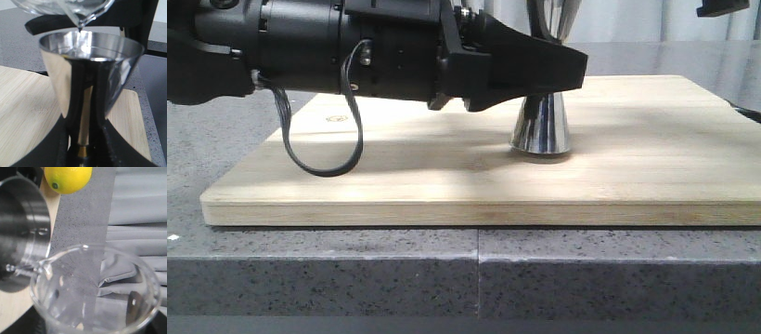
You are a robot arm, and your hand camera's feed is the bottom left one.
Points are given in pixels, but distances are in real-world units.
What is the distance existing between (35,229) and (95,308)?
0.223 feet

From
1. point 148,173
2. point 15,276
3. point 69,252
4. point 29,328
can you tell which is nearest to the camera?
point 29,328

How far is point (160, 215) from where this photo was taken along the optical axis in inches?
24.52

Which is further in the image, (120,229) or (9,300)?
(120,229)

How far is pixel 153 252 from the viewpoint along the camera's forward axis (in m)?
0.600

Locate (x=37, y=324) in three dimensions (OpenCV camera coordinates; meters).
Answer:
(-0.018, 0.030, 0.085)

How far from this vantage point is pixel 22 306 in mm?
283

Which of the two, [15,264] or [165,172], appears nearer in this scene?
[15,264]

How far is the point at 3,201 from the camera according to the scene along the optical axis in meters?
0.125

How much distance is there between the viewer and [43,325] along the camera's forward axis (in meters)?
0.094

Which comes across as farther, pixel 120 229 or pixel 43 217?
pixel 120 229

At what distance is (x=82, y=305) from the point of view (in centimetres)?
10.7

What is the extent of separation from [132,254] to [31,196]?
52.7 cm

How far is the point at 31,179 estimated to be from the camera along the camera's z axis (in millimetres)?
174

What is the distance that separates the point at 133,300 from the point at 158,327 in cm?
3.3

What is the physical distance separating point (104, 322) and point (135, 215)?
0.593m

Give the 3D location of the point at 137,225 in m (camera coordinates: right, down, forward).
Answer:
(0.172, -0.080, 0.665)

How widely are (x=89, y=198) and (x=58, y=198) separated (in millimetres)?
186

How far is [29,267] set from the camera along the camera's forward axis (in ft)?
0.446

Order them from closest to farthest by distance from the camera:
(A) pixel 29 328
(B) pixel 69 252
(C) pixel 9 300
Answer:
(A) pixel 29 328 → (B) pixel 69 252 → (C) pixel 9 300

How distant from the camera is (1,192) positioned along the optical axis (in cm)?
12.2

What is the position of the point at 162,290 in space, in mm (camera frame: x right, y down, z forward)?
(208, 105, 541)

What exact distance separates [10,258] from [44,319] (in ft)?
0.170
